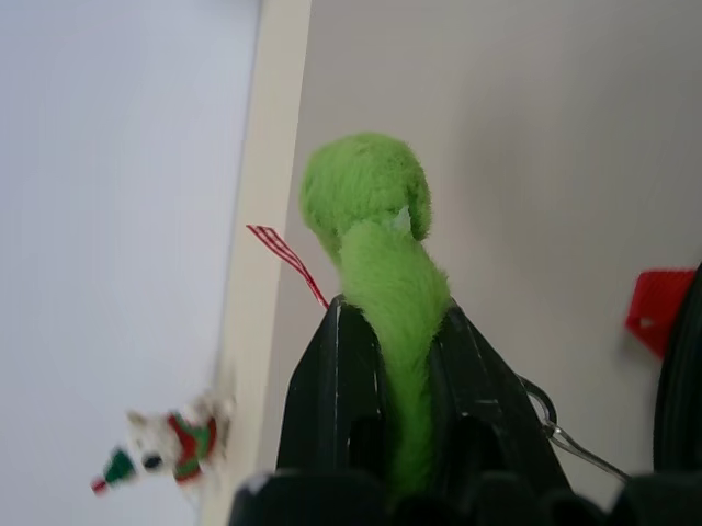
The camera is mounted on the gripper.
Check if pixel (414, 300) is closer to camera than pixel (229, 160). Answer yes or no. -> yes
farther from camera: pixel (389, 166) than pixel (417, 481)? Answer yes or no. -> yes
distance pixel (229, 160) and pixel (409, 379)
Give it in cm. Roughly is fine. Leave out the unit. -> 63
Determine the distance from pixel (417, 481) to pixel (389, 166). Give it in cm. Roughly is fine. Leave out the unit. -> 6
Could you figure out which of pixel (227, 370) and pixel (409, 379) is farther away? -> pixel (227, 370)
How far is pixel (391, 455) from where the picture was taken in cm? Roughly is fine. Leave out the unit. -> 7
